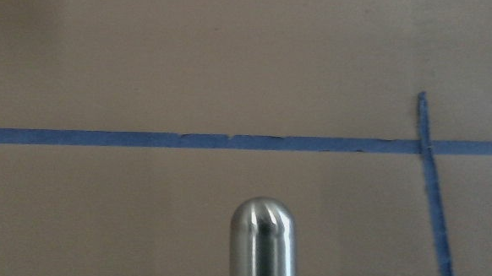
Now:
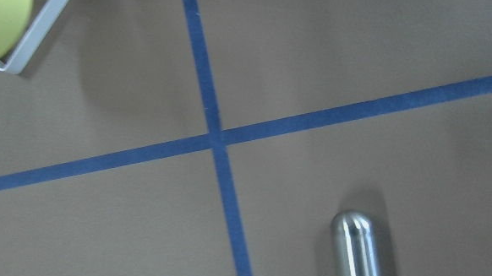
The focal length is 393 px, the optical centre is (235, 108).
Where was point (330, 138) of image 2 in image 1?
out of view
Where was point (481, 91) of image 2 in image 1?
[58, 142]
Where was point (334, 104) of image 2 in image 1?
out of view
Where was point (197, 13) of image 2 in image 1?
out of view
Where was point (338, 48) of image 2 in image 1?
out of view
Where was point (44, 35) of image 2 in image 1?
out of view
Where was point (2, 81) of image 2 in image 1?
out of view
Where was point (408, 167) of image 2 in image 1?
out of view
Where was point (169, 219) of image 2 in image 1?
out of view
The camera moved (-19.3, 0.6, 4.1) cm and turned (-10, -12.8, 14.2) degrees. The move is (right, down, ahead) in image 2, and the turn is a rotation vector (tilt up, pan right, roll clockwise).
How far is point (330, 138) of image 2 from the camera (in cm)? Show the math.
Same point in image 1: out of view, so can't triangulate
Estimated depth: about 23.9 cm
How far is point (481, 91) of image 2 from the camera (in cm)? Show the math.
Same point in image 1: (58, 142)
Lens distortion: small
Without the rotation = (58, 142) rotated by (10, 12.8, -14.2) degrees = (160, 103)
Disparity in x = 160 - 481 = -321 px
Pixels from centre = 160 - 235 = -75 px
Depth = (focal length * move right - pixels from centre * move ahead) / disparity = (393 * (-19.3) - (-75) * 4.1) / (-321) = (-7584.9 - (-307.5)) / (-321) = -7277.4 / (-321) = 22.7 cm
